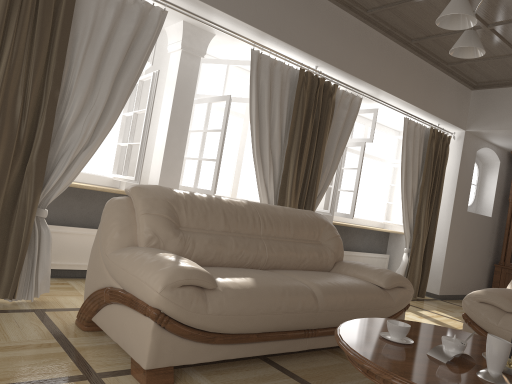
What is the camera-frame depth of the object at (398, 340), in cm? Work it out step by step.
Edges: (379, 334), (413, 342)
Real size across the view ≈ 15.9 cm
Apparent size = √((413 − 379)² + (342 − 334)²) = 35 px
Focal length ≈ 440 px
Depth = focal length × real size / apparent size = 440 × 15.9 / 35 = 199.9 cm
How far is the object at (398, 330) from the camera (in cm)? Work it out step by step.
Edges: (386, 326), (410, 326)
Real size across the view ≈ 10.9 cm
Apparent size = 410 − 386 = 24 px
Depth = focal length × real size / apparent size = 440 × 10.9 / 24 = 199.8 cm
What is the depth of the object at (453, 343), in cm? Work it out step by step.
Edges: (473, 332), (444, 363)
Real size across the view ≈ 17.6 cm
Apparent size = √((473 − 444)² + (363 − 332)²) = 42 px
Depth = focal length × real size / apparent size = 440 × 17.6 / 42 = 184.4 cm
